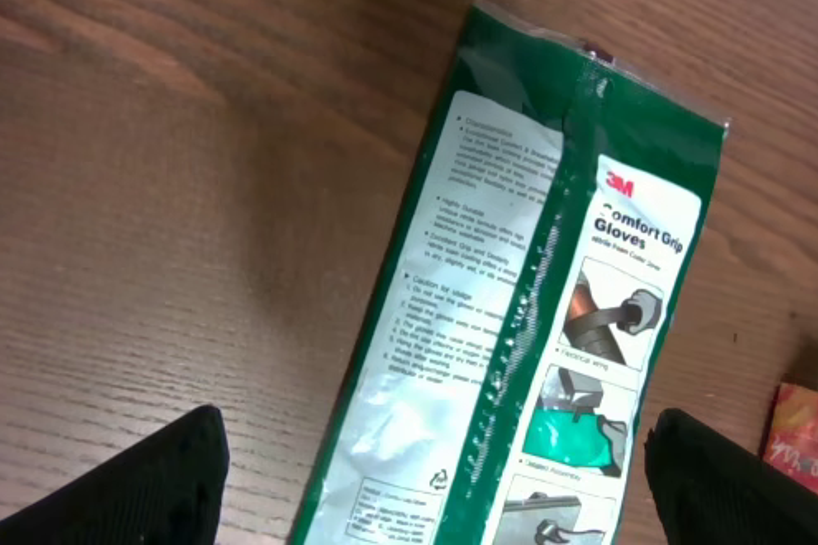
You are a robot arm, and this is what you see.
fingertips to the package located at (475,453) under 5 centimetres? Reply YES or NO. NO
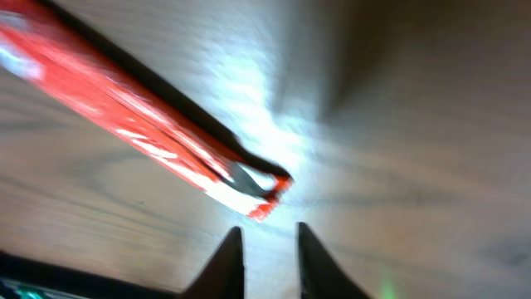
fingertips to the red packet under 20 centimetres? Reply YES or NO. YES
